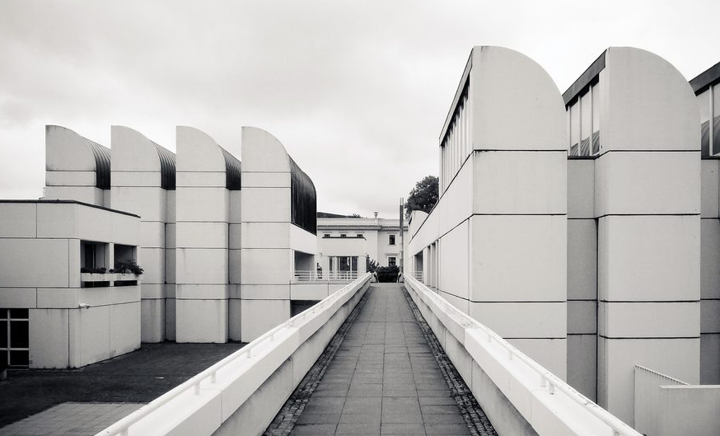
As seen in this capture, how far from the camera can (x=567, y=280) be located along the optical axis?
12273 millimetres

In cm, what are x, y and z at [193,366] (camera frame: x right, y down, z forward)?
(-718, 646, 2170)

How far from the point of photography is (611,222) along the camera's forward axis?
11520mm

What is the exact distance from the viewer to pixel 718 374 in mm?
12401

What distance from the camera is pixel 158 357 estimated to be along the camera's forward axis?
23836 millimetres

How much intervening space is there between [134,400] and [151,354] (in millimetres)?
9496

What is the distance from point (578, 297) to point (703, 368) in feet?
13.2

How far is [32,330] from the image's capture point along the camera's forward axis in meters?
19.9

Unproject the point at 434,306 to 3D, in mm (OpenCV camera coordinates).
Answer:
(2043, 2402, 13150)

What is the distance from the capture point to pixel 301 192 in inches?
1301

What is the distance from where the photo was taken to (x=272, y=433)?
242 inches

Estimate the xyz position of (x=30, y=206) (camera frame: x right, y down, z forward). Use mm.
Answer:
(-12532, -406, 19785)

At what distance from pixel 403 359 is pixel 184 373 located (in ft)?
41.8

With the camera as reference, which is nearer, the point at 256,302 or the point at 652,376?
the point at 652,376

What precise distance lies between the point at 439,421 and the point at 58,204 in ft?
61.2

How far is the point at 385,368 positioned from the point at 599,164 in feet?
24.6

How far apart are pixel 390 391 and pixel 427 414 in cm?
132

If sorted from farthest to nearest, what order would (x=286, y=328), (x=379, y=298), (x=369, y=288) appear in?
(x=369, y=288) → (x=379, y=298) → (x=286, y=328)

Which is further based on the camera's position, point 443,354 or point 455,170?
point 455,170

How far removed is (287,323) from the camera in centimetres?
842

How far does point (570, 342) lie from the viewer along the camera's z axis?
12339 millimetres

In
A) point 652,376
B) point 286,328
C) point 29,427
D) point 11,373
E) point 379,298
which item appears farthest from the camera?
point 379,298
